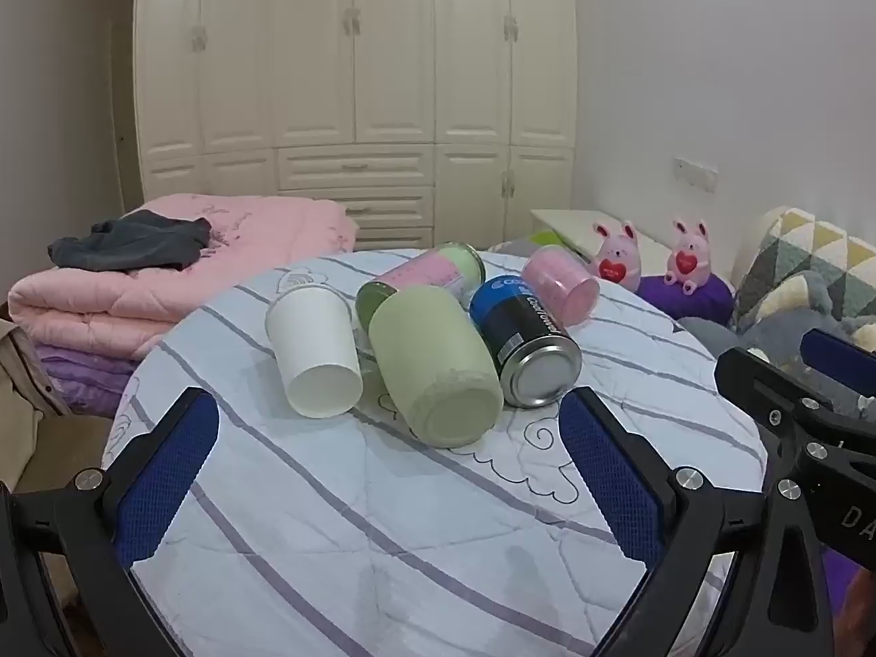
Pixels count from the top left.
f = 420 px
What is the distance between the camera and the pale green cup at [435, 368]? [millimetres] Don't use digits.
two hundred forty-two millimetres
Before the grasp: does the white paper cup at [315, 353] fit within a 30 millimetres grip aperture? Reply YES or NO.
NO
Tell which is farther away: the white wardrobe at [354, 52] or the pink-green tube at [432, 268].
the white wardrobe
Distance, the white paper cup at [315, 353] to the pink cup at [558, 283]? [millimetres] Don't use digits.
two hundred forty-nine millimetres
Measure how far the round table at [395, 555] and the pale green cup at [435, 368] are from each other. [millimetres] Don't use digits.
one hundred twelve millimetres
